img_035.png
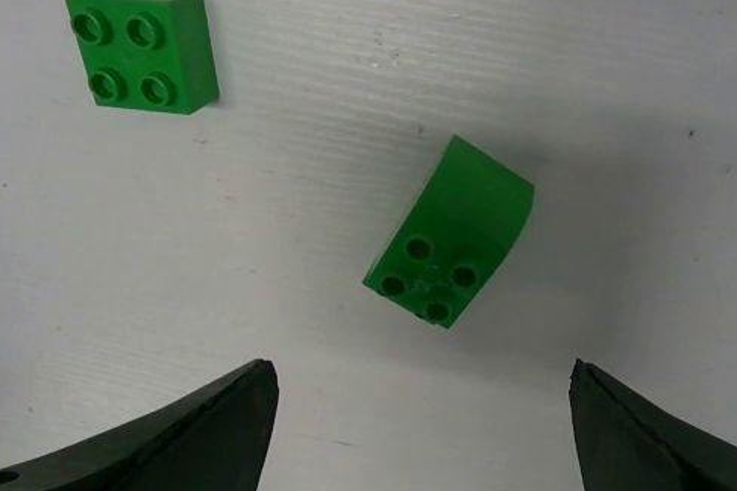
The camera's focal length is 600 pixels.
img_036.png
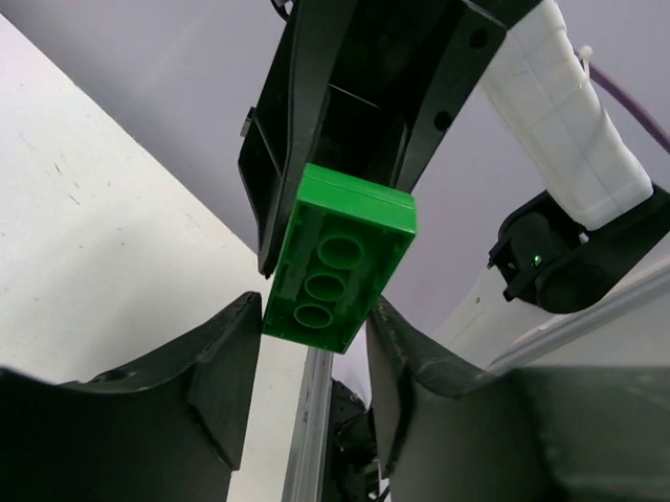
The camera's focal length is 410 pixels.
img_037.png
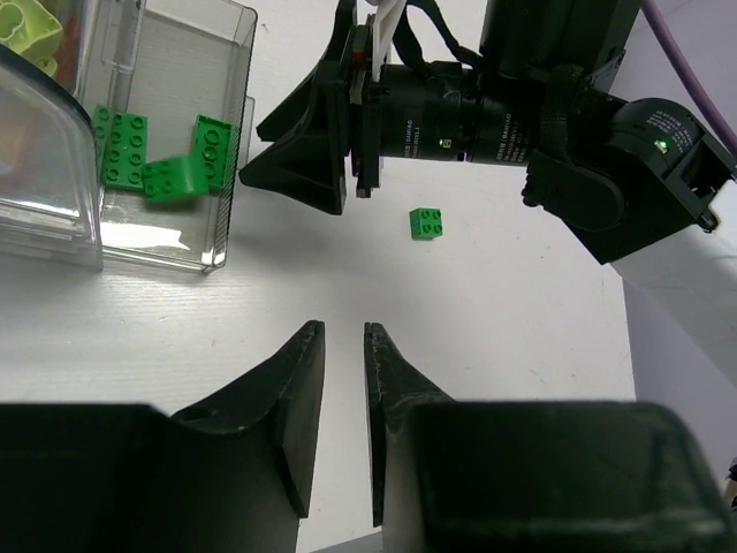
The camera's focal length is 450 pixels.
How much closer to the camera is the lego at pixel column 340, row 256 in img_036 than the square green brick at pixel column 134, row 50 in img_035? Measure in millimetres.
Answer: 52
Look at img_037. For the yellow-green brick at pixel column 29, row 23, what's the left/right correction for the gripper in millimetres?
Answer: left by 175
